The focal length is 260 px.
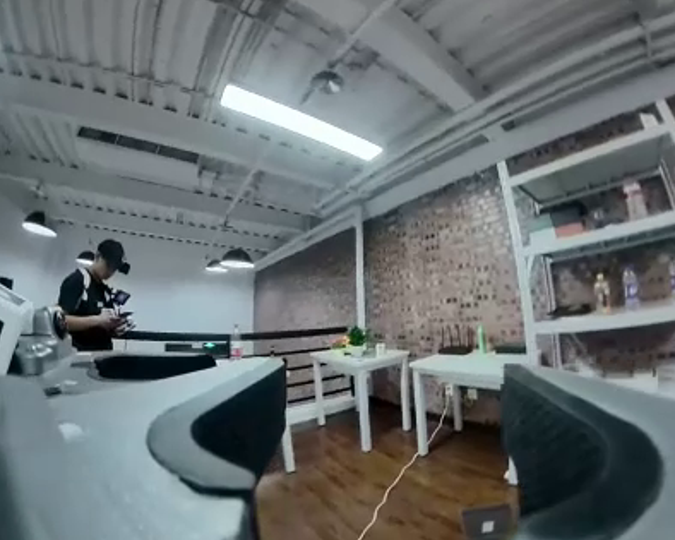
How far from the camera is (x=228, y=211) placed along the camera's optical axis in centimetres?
357.1

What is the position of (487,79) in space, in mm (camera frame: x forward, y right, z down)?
(1569, 1196, -1588)

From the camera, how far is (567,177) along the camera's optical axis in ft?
3.42

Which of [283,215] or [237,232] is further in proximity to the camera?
[237,232]

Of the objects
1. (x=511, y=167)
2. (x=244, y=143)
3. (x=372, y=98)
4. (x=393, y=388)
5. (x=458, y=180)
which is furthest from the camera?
(x=393, y=388)

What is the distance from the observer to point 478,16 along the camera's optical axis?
104.6 cm

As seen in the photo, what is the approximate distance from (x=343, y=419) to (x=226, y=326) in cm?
481.6

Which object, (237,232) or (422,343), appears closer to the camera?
(422,343)

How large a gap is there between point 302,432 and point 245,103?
2.72 m

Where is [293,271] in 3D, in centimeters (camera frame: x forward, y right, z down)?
(523.7, -86.7, 4.0)

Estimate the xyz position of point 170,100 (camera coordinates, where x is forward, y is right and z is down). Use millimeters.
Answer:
(2003, -1643, -1495)

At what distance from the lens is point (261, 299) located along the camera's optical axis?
6.91m

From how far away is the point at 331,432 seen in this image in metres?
2.33

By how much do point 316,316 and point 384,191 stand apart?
2332 mm

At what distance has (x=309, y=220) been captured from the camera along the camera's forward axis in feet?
15.76

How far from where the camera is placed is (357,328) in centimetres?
229.3

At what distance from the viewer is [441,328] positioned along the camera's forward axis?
230.0 cm

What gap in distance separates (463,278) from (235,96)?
7.253 ft

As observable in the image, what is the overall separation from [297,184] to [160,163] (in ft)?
5.69

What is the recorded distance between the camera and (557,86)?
3.513ft

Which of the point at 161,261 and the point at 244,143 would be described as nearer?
the point at 244,143

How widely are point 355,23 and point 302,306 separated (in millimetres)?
4298

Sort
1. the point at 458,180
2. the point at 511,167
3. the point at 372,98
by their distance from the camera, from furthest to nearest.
the point at 458,180, the point at 372,98, the point at 511,167
